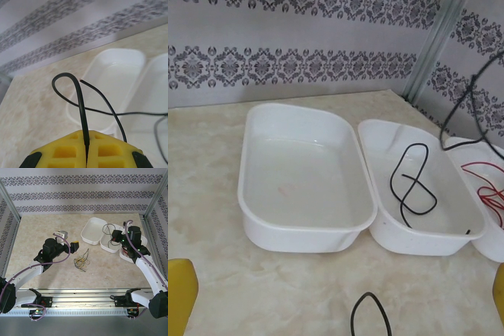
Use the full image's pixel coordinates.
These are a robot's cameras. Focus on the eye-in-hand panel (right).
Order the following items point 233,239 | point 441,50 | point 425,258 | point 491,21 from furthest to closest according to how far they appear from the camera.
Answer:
point 441,50, point 491,21, point 425,258, point 233,239

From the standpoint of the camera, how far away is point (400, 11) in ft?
2.143

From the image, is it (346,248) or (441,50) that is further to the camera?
(441,50)

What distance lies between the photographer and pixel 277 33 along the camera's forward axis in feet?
1.717

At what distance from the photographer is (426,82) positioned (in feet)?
2.695

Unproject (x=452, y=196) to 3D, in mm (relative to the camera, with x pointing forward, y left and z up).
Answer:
(473, -186, -45)

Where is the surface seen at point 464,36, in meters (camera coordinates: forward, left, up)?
(0.714, -0.311, 0.318)

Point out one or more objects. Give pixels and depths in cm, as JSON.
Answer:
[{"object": "table", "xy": [180, 203], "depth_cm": 36.8}]

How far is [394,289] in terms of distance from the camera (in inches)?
14.09

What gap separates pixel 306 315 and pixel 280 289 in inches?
1.52

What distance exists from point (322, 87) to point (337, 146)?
0.214m

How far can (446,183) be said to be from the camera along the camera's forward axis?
1.621 feet

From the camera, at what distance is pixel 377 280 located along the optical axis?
361 mm

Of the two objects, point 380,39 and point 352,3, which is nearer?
point 352,3

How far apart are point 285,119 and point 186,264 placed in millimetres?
414

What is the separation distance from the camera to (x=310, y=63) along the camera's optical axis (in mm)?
607

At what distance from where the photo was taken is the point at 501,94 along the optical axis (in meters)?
0.675

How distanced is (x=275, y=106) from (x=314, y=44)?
191mm
